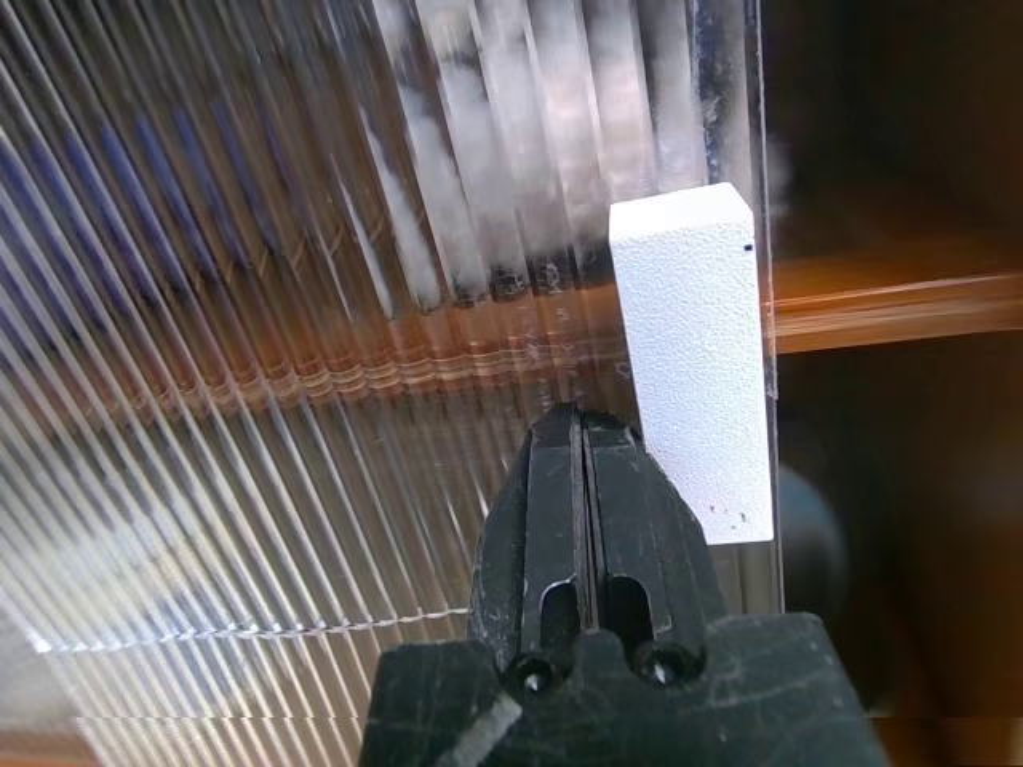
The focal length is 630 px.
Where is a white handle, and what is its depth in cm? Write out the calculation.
Position in the image: (694, 350)
Edge pixels: (632, 370), (762, 360)
Apparent span = √((762 − 632)² + (370 − 360)²) = 130 px
Physical span ≈ 2.0 cm
Distance from the camera = focal length × physical span / apparent span = 630 × 2.0 / 130 = 9.7 cm
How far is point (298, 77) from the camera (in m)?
0.114
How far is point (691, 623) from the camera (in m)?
0.068
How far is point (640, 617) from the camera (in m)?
0.071
